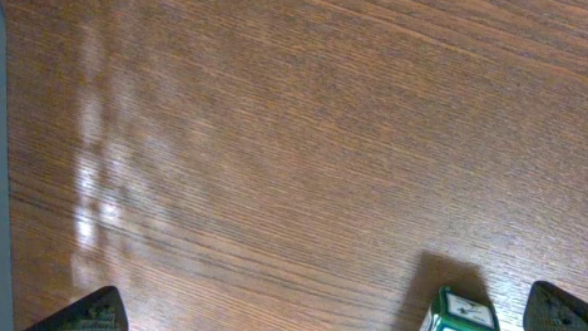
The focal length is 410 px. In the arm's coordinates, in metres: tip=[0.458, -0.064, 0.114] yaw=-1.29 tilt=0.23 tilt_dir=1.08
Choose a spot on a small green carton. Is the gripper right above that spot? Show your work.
Small green carton: pixel (459, 325)
Spot straight below the gripper: (365, 161)
Error right in the image: about 0.051 m
Error up in the image: about -0.075 m
Image right, in the arm's axes = (cos(yaw), sin(yaw)) = (cos(-1.29), sin(-1.29)) = (0.277, -0.961)
Image up, in the arm's axes = (-sin(yaw), cos(yaw)) = (0.961, 0.277)
Move = error right * image right + error up * image up = 0.051 * (0.277, -0.961) + (-0.075) * (0.961, 0.277) = (-0.058, -0.070) m
Goal = tip + move = (0.458, -0.064) + (-0.058, -0.070) = (0.400, -0.134) m
Distance to move = sqrt((-0.058)^2 + (-0.070)^2) = 0.091 m
Lined up (within 0.02 m)? 0.091 >= 0.02, so no
